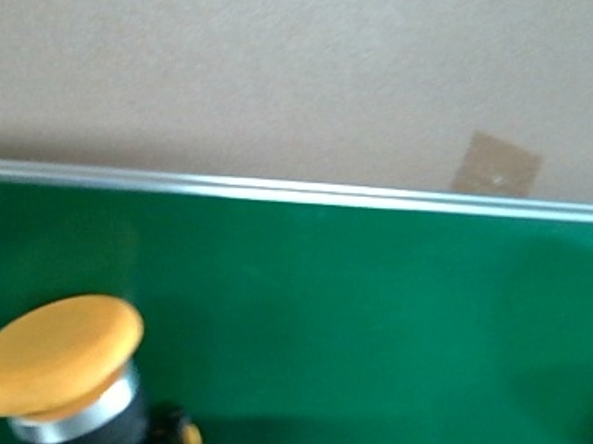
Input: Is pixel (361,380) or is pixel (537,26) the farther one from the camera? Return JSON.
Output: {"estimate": "pixel (537,26)"}
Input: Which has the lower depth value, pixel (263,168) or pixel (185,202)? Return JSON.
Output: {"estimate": "pixel (185,202)"}
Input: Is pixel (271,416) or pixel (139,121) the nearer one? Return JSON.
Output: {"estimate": "pixel (271,416)"}
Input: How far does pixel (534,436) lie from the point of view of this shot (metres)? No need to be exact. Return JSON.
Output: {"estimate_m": 0.19}
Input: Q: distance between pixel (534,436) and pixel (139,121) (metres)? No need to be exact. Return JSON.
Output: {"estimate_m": 0.15}
